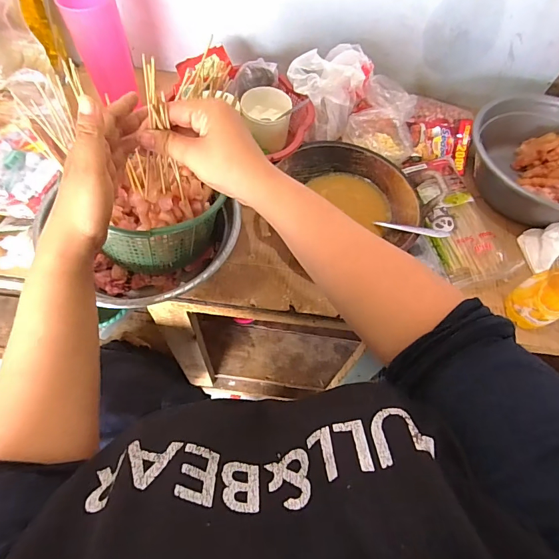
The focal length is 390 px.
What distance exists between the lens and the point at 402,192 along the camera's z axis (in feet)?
1.905

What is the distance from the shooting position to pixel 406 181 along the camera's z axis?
0.579 metres

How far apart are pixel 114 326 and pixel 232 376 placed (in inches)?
13.15

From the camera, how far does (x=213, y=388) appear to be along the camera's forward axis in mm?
997

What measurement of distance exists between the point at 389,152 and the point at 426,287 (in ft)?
1.275

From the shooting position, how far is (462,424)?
0.781 ft

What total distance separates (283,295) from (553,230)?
1.324 feet

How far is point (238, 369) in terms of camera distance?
1.006 metres

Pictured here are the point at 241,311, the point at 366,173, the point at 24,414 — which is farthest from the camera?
the point at 366,173

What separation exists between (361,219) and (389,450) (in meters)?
0.433

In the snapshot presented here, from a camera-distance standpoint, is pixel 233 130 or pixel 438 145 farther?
pixel 438 145

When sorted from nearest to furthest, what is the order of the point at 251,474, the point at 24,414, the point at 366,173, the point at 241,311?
the point at 251,474
the point at 24,414
the point at 241,311
the point at 366,173

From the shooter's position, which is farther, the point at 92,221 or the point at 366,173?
the point at 366,173

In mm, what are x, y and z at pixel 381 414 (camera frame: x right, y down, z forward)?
(58, 77, 225)

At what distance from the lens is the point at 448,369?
28.0cm

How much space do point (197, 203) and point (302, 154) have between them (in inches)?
8.45

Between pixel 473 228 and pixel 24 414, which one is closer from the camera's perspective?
pixel 24 414

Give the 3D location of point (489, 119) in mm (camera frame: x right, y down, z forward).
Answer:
(336, -256, 631)

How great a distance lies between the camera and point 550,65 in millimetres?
670

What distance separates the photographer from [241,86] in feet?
2.076

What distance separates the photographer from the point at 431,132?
66.9cm

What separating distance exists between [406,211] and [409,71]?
1.042 ft

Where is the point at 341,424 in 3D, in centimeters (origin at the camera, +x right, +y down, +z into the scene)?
(3.6, 8.5, 23.1)
